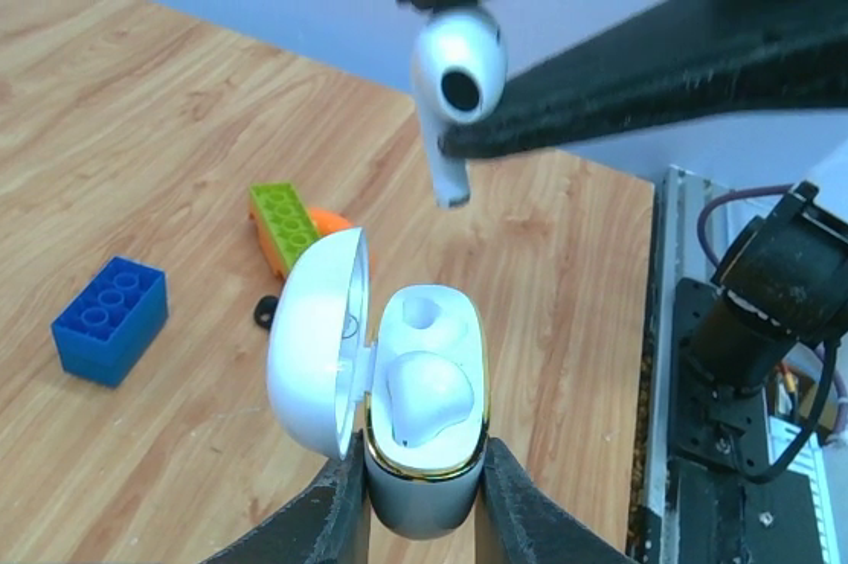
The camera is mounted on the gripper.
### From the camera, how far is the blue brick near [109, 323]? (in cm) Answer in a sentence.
The blue brick near [109, 323] has a depth from the camera of 36.7 centimeters.

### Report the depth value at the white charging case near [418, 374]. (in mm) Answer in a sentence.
The white charging case near [418, 374] has a depth from the camera of 115 millimeters.

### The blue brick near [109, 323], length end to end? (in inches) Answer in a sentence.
Physically, the blue brick near [109, 323] is about 3.0 inches in length.

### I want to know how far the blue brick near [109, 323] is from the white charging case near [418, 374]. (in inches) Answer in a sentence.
The Euclidean distance from the blue brick near [109, 323] to the white charging case near [418, 374] measures 12.2 inches.

